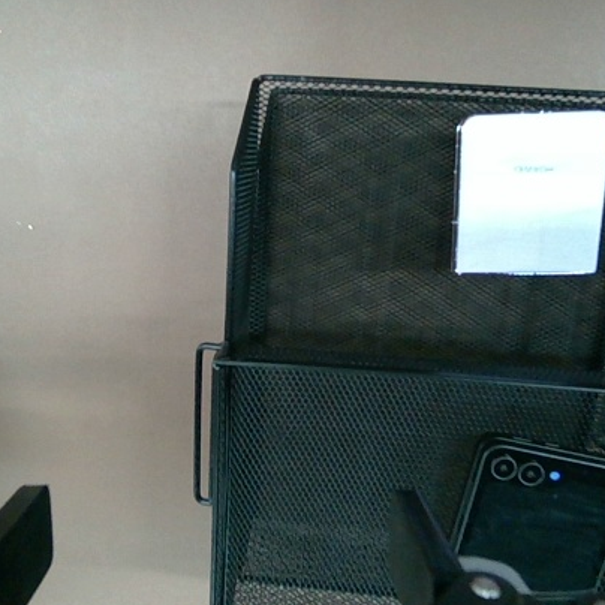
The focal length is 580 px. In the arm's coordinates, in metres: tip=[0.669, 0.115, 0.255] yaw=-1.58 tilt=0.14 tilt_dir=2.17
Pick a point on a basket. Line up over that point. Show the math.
Basket: at (231, 381)
Spot straight below the gripper: (267, 366)
Error right in the picture ≈ -0.018 m
Error up in the picture ≈ -0.006 m
Picture right, in the arm's axes = (cos(yaw), sin(yaw)) = (cos(-1.58), sin(-1.58)) = (-0.009, -1.000)
Picture up, in the arm's axes = (-sin(yaw), cos(yaw)) = (1.000, -0.009)
Move = error right × picture right + error up × picture up = -0.018 × (-0.009, -1.000) + (-0.006) × (1.000, -0.009) = (-0.006, 0.018) m
Goal = tip + move = (0.669, 0.115) + (-0.006, 0.018) = (0.663, 0.133) m
Distance to move = √((-0.006)² + 0.018²) = 0.019 m
Lined up to begin with (within 0.02 m)? 0.019 < 0.02, so yes
